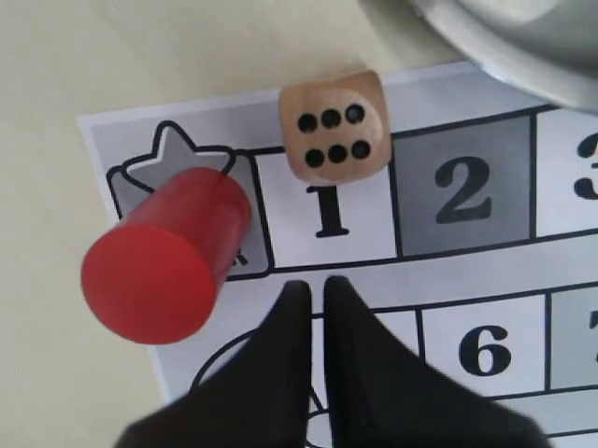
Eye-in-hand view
the spot at pixel 135,141 z-depth = 6.3 inches
the spot at pixel 352,369 distance from viewpoint = 2.9 inches
distance from the spot at pixel 136,329 to the spot at pixel 265,387 = 2.5 inches
